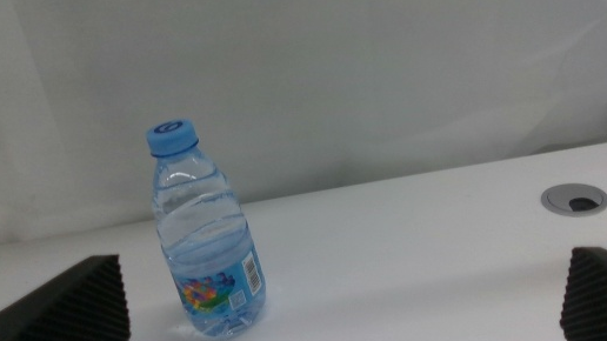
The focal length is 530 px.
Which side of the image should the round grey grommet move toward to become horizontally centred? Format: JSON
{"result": "left"}
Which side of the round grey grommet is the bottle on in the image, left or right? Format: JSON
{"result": "left"}
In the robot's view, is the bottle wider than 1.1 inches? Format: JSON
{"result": true}
